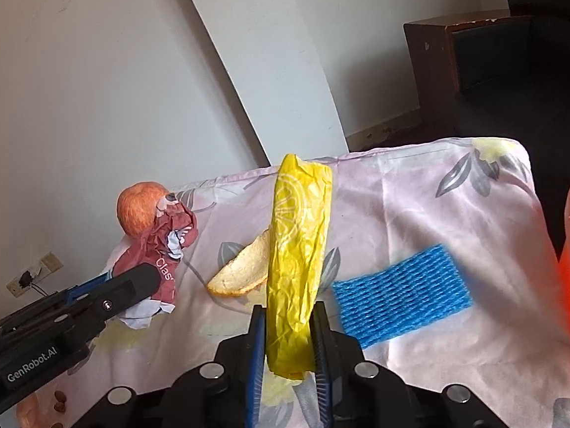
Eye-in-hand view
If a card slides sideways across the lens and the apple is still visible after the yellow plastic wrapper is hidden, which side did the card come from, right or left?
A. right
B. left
A
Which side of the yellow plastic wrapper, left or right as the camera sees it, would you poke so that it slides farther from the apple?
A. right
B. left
B
